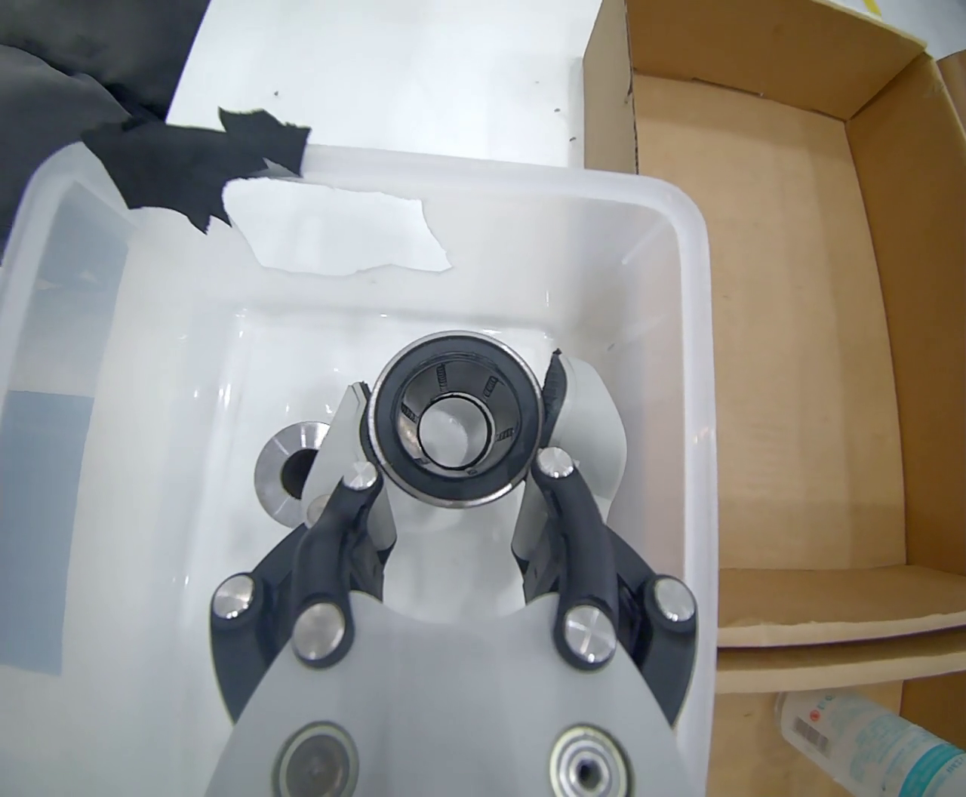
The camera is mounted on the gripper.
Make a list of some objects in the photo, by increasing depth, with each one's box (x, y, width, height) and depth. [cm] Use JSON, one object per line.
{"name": "silver metal ring", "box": [549, 725, 82, 72], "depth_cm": 4.4}
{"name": "black fabric", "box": [81, 110, 228, 122], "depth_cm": 10.2}
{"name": "silver metal ring", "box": [254, 421, 75, 107], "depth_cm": 12.7}
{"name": "clear plastic bin", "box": [0, 145, 718, 652], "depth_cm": 16.0}

